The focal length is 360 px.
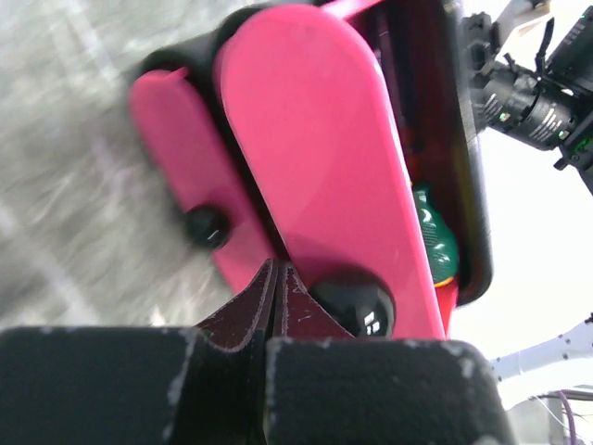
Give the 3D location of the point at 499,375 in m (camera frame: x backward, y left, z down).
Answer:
(-0.545, -0.311, 0.228)

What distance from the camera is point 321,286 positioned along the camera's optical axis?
138 mm

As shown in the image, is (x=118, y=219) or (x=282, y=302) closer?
(x=282, y=302)

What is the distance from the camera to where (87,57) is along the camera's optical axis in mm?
202

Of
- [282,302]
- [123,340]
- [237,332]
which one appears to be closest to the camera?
[123,340]

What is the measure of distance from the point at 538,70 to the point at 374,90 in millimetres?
318

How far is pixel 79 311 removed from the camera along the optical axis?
18.6 cm

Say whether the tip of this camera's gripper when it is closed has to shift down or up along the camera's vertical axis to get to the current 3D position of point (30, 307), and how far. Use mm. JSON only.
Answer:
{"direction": "down", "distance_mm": 21}

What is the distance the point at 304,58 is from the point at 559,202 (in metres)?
0.760

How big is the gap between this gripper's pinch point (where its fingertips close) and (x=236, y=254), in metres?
0.103

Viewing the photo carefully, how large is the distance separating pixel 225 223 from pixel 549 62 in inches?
12.72

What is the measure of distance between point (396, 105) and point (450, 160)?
4.3cm

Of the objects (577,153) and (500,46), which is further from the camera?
(577,153)

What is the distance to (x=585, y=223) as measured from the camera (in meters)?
0.676

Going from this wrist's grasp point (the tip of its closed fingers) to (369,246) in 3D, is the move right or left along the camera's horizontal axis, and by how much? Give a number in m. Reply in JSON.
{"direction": "right", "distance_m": 0.033}

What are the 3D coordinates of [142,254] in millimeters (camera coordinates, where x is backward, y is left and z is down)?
(-222, 94, 18)

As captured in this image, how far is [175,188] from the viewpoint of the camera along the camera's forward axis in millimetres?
232

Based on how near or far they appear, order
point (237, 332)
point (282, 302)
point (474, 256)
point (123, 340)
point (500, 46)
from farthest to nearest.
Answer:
point (500, 46), point (474, 256), point (282, 302), point (237, 332), point (123, 340)

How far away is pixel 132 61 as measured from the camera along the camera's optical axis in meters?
0.227

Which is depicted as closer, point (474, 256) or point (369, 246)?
point (369, 246)

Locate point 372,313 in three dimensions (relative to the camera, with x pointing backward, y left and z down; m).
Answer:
(-0.130, -0.028, 0.032)

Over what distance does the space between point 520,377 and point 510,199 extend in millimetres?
347

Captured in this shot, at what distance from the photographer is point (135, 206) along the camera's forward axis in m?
0.221

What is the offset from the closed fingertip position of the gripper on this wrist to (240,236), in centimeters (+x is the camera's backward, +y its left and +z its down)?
(-8.4, 2.9, -1.0)

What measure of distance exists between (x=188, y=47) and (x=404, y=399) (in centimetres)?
21.0

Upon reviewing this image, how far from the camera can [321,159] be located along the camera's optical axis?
120 mm

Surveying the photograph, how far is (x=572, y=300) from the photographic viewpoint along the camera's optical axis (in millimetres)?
755
